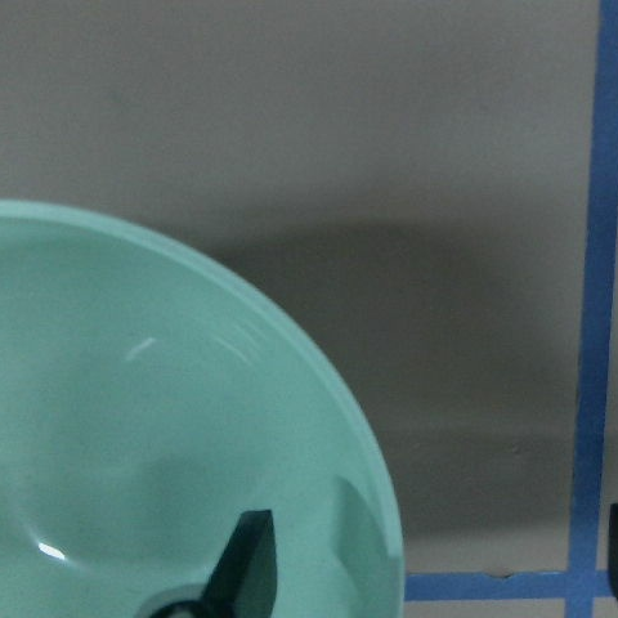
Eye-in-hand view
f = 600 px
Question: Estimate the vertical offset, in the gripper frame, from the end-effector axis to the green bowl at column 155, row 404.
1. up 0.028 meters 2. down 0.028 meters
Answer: 1

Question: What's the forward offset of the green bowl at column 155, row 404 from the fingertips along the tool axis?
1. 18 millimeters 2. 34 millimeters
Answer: 1

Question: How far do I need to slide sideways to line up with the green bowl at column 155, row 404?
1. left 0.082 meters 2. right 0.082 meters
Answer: 1

